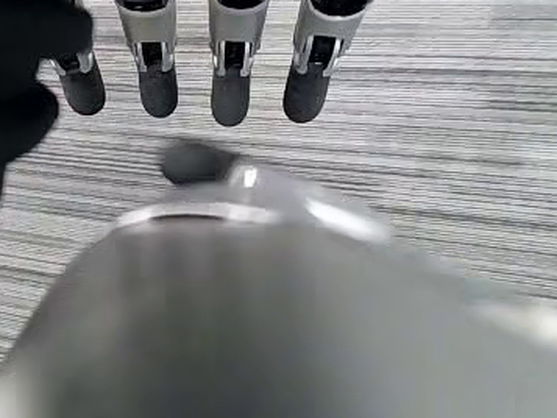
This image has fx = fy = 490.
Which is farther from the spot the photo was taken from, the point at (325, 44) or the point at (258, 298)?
The point at (258, 298)
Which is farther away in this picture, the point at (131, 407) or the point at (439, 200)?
The point at (439, 200)
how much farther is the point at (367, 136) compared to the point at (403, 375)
16.5 inches
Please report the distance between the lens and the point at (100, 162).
25.1 inches
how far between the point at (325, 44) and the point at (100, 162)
21.8 inches
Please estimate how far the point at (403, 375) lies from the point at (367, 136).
17.5 inches
